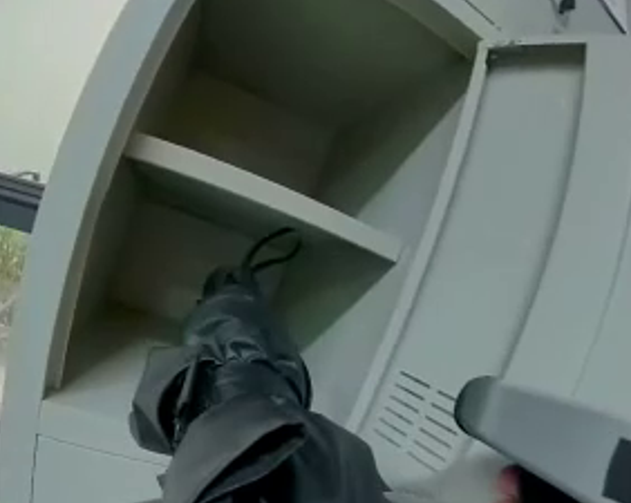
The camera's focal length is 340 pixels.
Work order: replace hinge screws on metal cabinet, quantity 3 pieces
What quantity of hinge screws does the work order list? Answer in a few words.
3 pieces
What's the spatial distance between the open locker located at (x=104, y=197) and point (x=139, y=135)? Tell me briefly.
Just about 6.9 cm.
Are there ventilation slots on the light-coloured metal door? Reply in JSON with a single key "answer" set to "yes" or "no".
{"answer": "yes"}
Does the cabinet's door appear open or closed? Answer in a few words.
Open
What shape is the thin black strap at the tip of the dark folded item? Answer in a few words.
A loop
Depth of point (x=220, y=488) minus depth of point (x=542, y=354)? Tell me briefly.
-12.5 cm, approximately.
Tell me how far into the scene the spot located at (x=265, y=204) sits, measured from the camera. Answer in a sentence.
It's about 29.4 cm away.
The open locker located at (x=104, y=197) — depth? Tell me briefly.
Depth: 21.0 cm.
